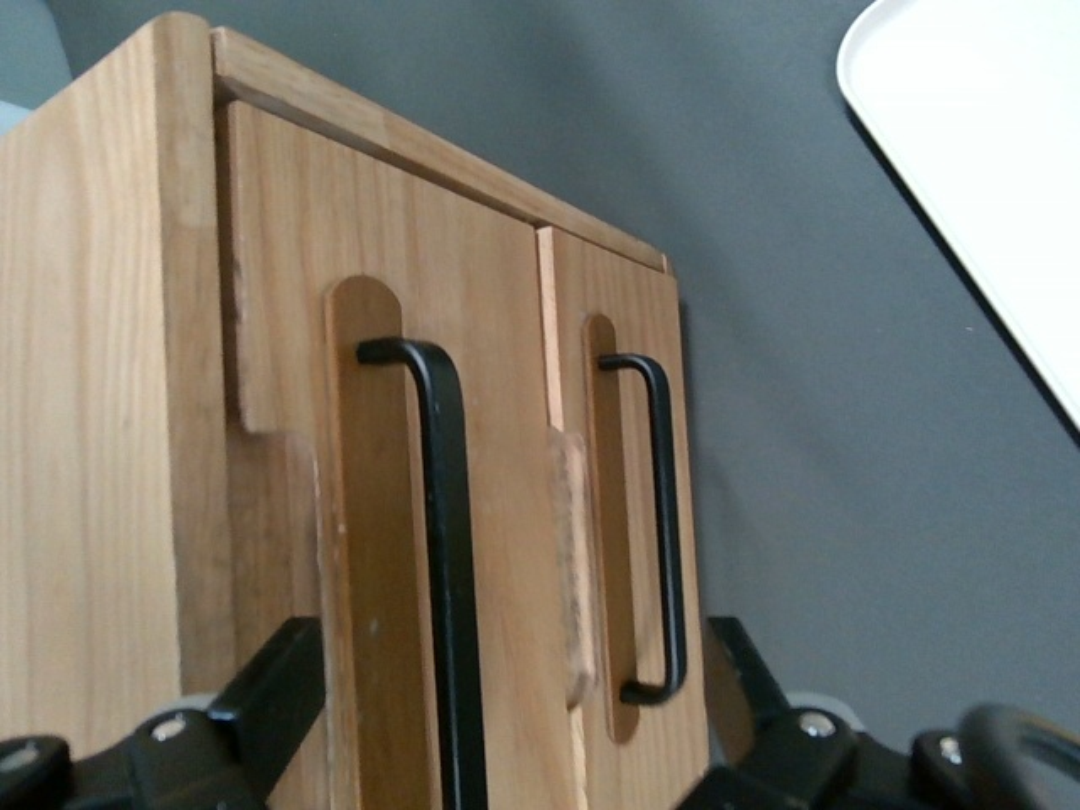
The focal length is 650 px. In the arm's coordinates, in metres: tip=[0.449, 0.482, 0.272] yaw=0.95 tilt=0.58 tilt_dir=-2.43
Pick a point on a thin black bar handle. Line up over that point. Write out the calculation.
Thin black bar handle: at (441, 557)
Where the gripper would land: (789, 488)
Offset right in the picture ≈ -0.032 m
Offset up in the picture ≈ 0.010 m (as if seen from straight overhead; perspective puts the point's pixel below the landing spot)
Picture right, in the arm's axes = (cos(yaw), sin(yaw)) = (cos(0.95), sin(0.95)) = (0.582, 0.813)
Picture up, in the arm's axes = (-sin(yaw), cos(yaw)) = (-0.813, 0.582)
Move = offset right * picture right + offset up * picture up = -0.032 * (0.582, 0.813) + 0.010 * (-0.813, 0.582) = (-0.027, -0.020) m
Goal = tip + move = (0.449, 0.482) + (-0.027, -0.020) = (0.422, 0.462) m
Distance to move = sqrt((-0.027)^2 + (-0.020)^2) = 0.034 m
Lined up before moving (within 0.02 m)? 0.034 >= 0.02, so no
